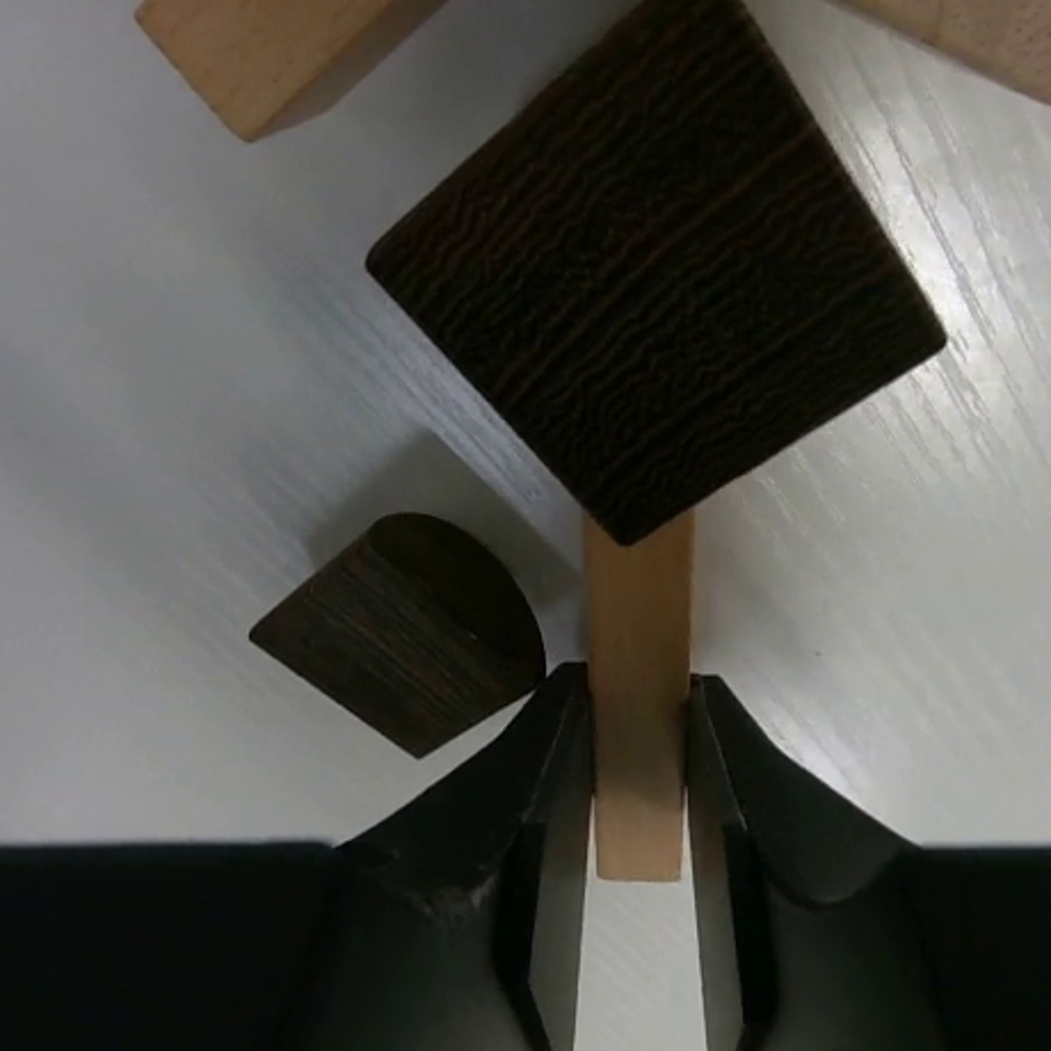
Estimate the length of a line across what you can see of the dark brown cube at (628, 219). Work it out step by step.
Actual size ≈ 2.9 cm
Edge pixels: (525, 105), (816, 427)
Size in the image = √((816 - 525)² + (427 - 105)²) = 434 px
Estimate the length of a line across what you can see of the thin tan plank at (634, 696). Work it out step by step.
Actual size ≈ 1.4 cm
Edge pixels: (592, 696), (686, 696)
Size in the image = 686 - 592 = 94 px
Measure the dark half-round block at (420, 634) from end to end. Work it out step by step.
Actual size ≈ 3.3 cm
Edge pixels: (338, 704), (502, 565)
Size in the image = √((502 - 338)² + (704 - 565)²) = 215 px
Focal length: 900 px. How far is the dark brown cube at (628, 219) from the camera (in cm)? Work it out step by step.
Distance = focal length × actual size / size in the image = 900 × 2.9 / 434 = 6.0 cm
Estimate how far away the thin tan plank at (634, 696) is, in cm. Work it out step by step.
Distance = focal length × actual size / size in the image = 900 × 1.4 / 94 = 13.4 cm
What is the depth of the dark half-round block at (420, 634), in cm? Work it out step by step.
Distance = focal length × actual size / size in the image = 900 × 3.3 / 215 = 13.8 cm
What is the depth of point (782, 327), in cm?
6.2
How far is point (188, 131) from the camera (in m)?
0.111
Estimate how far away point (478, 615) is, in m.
0.134
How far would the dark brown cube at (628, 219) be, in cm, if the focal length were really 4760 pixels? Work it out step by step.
Distance = focal length × actual size / size in the image = 4760 × 2.9 / 434 = 31.8 cm
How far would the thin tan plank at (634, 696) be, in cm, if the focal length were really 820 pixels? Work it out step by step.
Distance = focal length × actual size / size in the image = 820 × 1.4 / 94 = 12.2 cm
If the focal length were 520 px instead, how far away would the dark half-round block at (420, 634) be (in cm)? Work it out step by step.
Distance = focal length × actual size / size in the image = 520 × 3.3 / 215 = 8.0 cm
